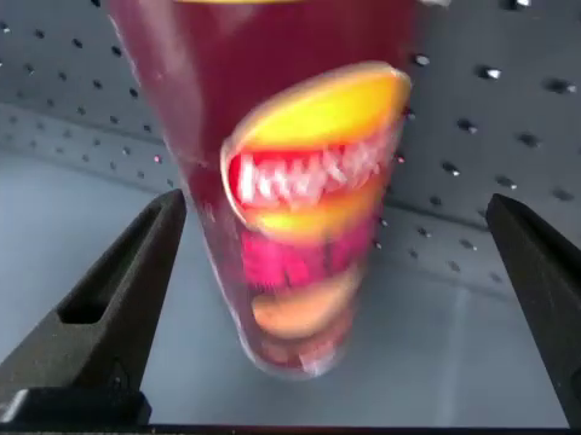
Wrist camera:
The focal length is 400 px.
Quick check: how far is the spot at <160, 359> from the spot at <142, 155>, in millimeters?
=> 141 mm
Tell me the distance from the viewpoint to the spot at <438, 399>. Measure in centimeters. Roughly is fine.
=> 23 cm
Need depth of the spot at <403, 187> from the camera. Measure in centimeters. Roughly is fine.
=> 23 cm
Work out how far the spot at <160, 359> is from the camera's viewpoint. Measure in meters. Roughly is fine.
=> 0.25 m
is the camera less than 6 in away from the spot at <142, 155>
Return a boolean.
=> False
